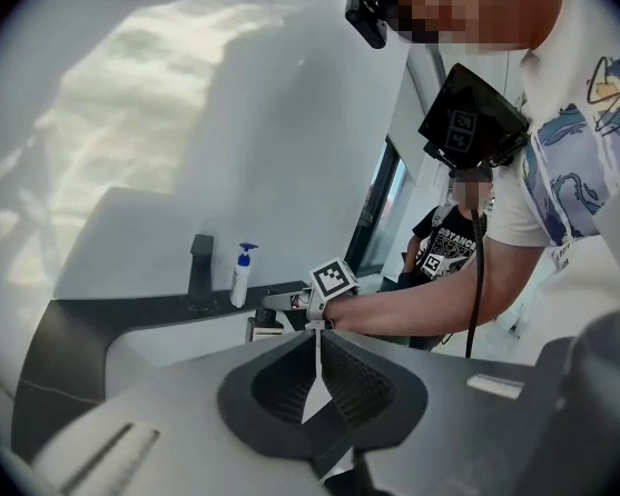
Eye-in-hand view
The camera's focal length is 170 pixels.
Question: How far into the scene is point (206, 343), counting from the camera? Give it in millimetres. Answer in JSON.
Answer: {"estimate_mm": 352}

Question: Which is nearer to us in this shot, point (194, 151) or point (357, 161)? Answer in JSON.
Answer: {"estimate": "point (194, 151)"}

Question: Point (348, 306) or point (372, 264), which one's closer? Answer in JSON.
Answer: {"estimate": "point (348, 306)"}

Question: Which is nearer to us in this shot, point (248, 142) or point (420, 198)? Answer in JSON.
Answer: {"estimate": "point (248, 142)"}

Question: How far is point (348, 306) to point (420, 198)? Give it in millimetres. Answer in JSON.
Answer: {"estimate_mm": 2498}

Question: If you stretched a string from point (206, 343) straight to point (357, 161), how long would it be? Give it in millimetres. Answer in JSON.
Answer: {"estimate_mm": 840}

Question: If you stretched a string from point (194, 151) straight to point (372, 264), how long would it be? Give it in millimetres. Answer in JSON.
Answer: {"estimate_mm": 2128}

